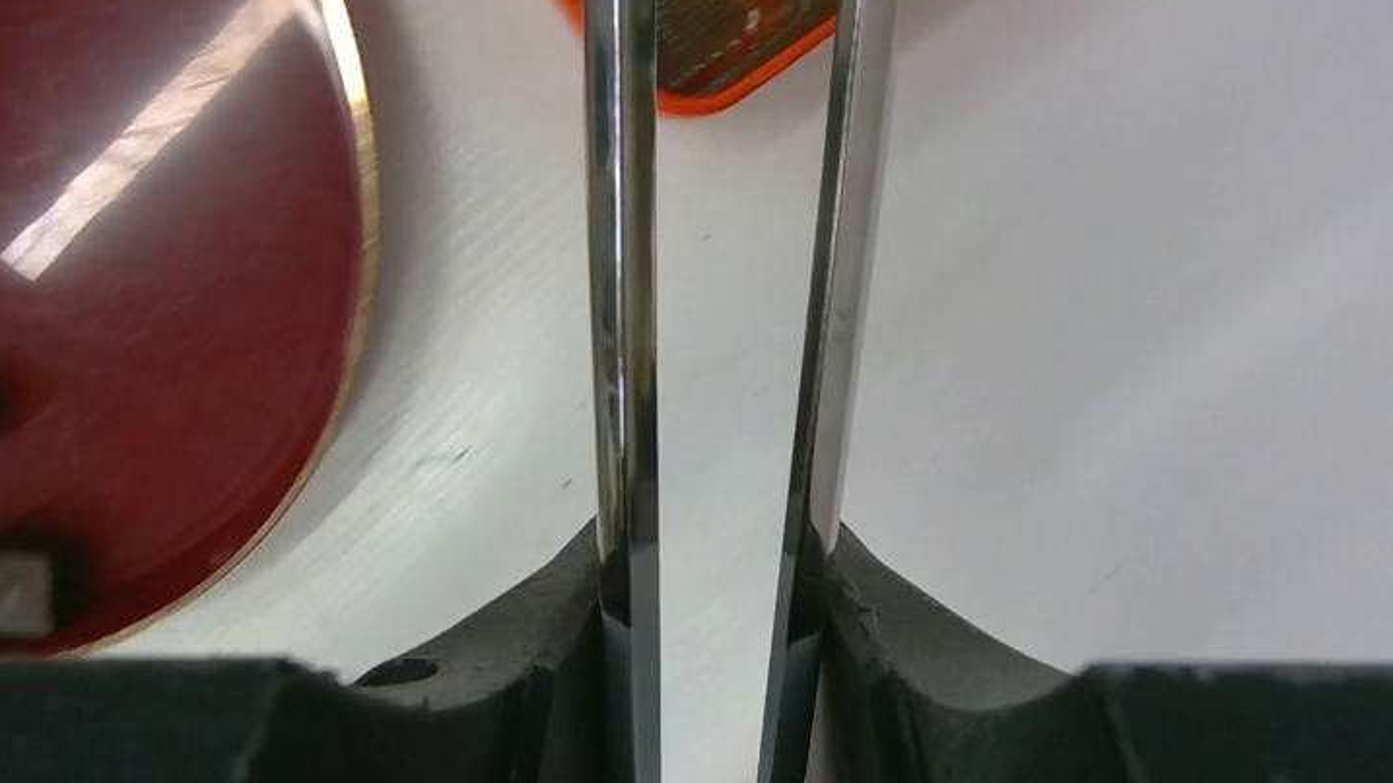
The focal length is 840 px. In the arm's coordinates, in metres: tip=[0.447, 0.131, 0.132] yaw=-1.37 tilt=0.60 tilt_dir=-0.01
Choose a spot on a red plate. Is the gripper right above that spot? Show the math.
Red plate: at (140, 170)
Spot straight below the gripper: (663, 353)
Error right in the image ≈ -0.143 m
Error up in the image ≈ 0.058 m
Image right, in the arm's axes = (cos(yaw), sin(yaw)) = (cos(-1.37), sin(-1.37)) = (0.199, -0.980)
Image up, in the arm's axes = (-sin(yaw), cos(yaw)) = (0.980, 0.199)
Move = error right × image right + error up × image up = -0.143 × (0.199, -0.980) + 0.058 × (0.980, 0.199) = (0.028, 0.152) m
New position = tip + move = (0.447, 0.131) + (0.028, 0.152) = (0.475, 0.283) m
Length of the move = √(0.028² + 0.152²) = 0.155 m
Lined up (within 0.02 m)? 0.155 ≥ 0.02, so no
